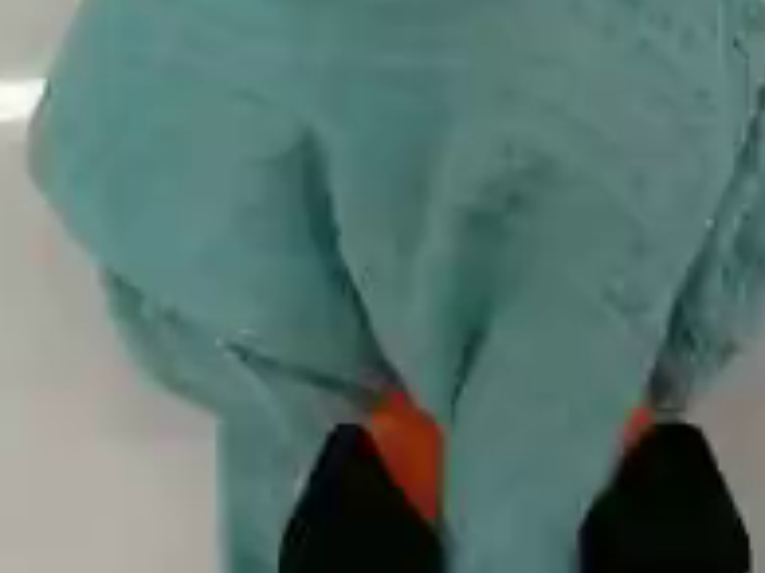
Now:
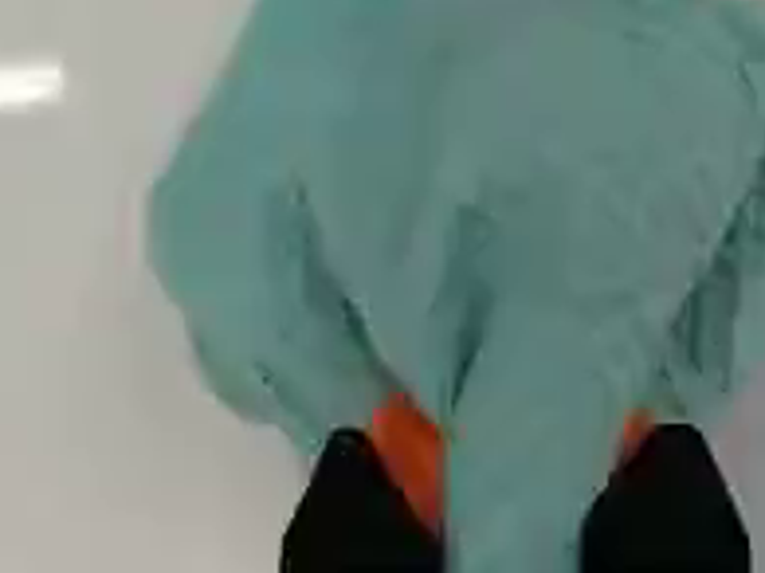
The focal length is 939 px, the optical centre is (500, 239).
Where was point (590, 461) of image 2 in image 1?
moved
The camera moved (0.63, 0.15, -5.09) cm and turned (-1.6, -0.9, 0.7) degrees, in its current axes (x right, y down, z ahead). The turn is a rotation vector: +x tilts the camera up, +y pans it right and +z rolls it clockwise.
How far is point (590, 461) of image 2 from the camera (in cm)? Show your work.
In image 1: it moved, so can't triangulate
Estimated depth ≈ 11.6 cm
